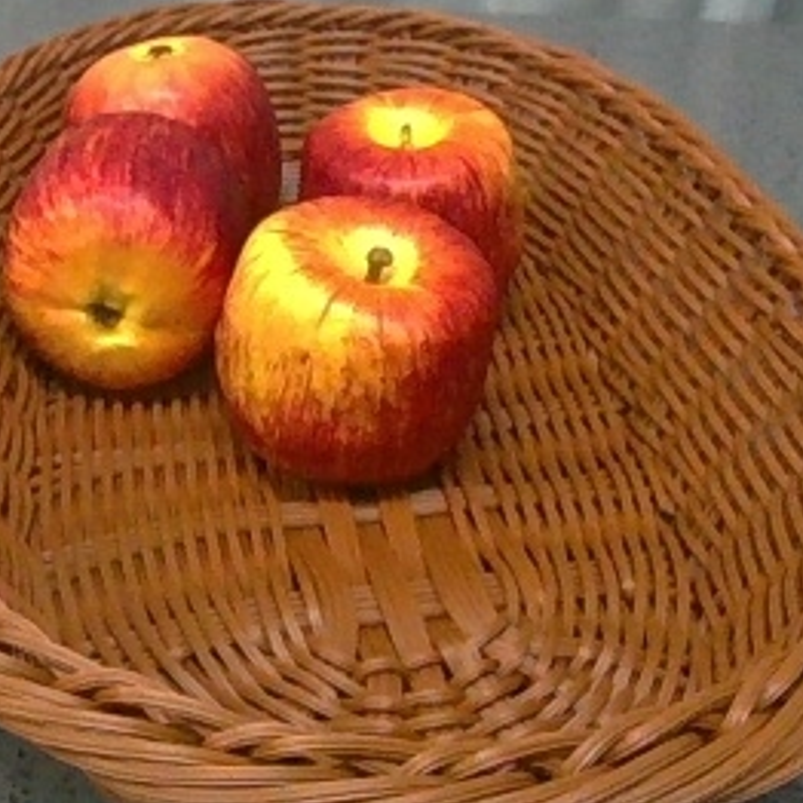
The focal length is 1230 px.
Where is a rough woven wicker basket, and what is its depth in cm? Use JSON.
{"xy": [442, 694], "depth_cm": 25.3}
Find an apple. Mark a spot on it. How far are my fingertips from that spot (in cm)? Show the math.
Where the fingertips would meet: at (327, 493), depth ≈ 10.2 cm
Apple: at (360, 317), depth ≈ 27.8 cm
Ahead = object depth - fingertip depth = 27.8 - 10.2 = 17.6 cm
Right of the fingertips ≈ 2.3 cm
Down from the fingertips ≈ -0.3 cm
Distance = √(ahead² + right² + down²) = √(17.6² + 2.3² + (-0.3)²) = 17.8 cm
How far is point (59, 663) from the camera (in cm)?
18.9
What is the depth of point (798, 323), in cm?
29.3
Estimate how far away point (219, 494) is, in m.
0.306
